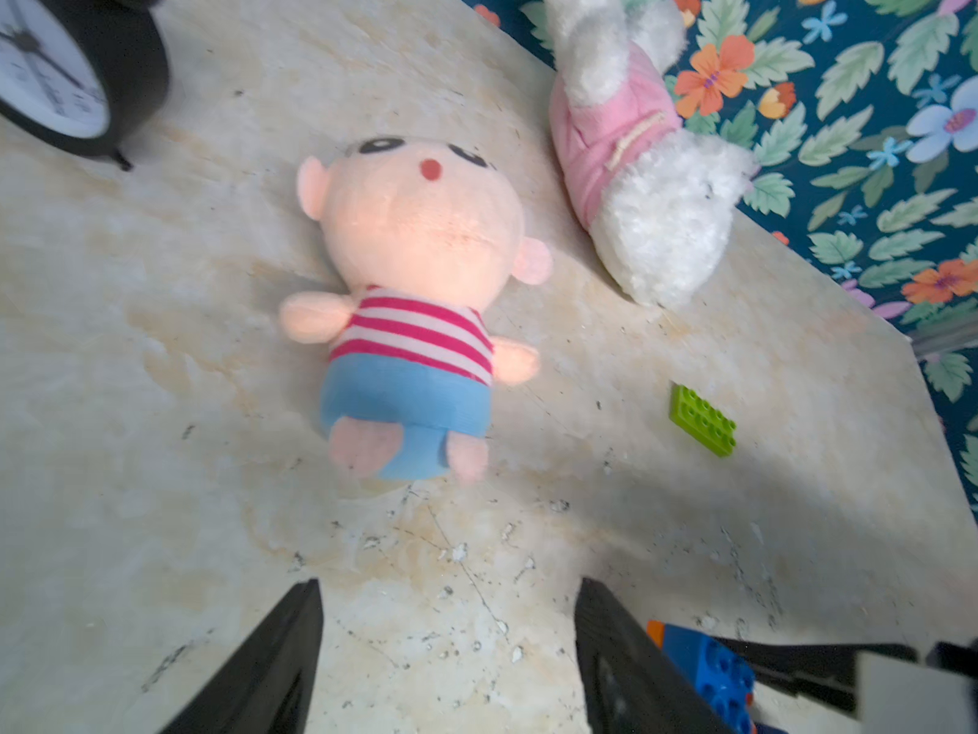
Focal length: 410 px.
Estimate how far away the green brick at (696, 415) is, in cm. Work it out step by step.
Real size ≈ 6.9 cm
Endpoints: (672, 397), (734, 445)
Size in the image = √((734 − 672)² + (445 − 397)²) = 78 px
Distance = focal length × real size / size in the image = 410 × 6.9 / 78 = 36.3 cm
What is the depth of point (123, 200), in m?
0.215
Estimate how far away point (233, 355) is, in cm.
21.3
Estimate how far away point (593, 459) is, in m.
0.292
